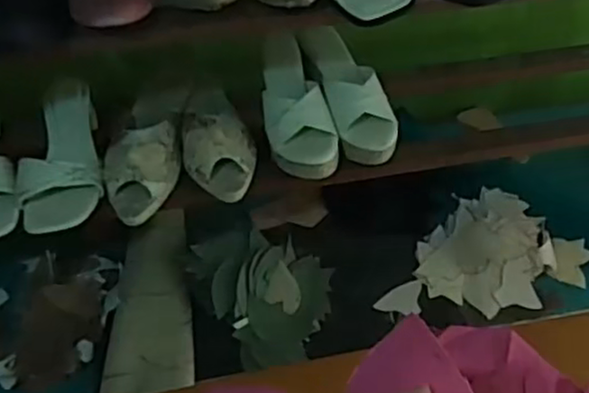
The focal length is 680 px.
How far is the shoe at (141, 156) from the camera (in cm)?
86.2
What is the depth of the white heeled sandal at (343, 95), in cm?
90.0
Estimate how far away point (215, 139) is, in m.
0.848
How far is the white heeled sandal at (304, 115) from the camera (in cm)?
88.1
